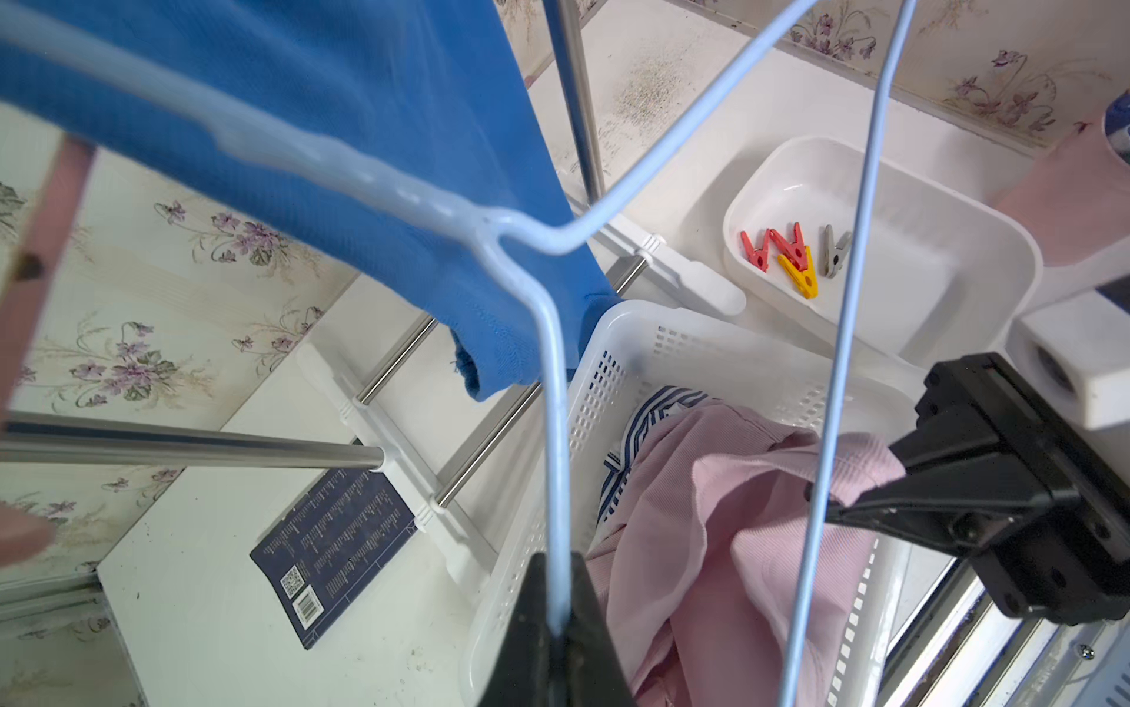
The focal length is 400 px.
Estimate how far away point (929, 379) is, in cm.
21.2
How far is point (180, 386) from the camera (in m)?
0.52
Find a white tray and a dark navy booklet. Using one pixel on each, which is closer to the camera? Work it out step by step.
White tray: at (954, 258), depth ≈ 39.4 cm
Dark navy booklet: at (333, 545), depth ≈ 46.7 cm
Comparison: 39.4 < 46.7
Closer: white tray
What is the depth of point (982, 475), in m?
0.17
